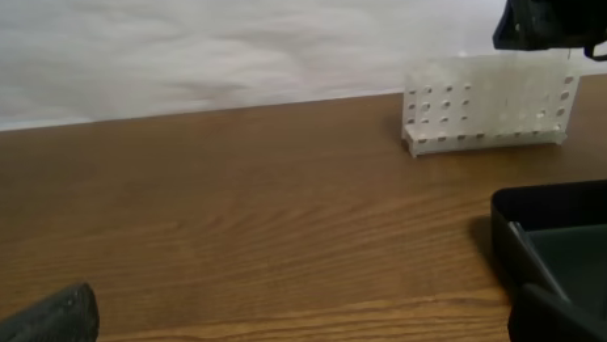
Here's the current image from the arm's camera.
Prompt: Determine whether the point at (45, 115) is positioned farther from the camera than the point at (193, 256).
(a) Yes
(b) No
Response: (a) Yes

Prompt: Which one is less deep in the scene, the point at (528, 13) or the point at (43, 161)?
(a) the point at (528, 13)
(b) the point at (43, 161)
Response: (a) the point at (528, 13)

Prompt: Work out how far the point at (101, 239) is from the camera's viewpoint.
(a) 8.6 in
(b) 15.6 in
Response: (b) 15.6 in

Prompt: If you measured straight from the point at (101, 239) to the point at (528, 13) with a ruler, what would you get?
(a) 16.3 in
(b) 26.9 in
(c) 44.2 in
Response: (a) 16.3 in

Prompt: How far would I have to move to get from the point at (386, 21) to the point at (169, 110) in a straight line?
(a) 13.3 in
(b) 6.3 in
Response: (a) 13.3 in

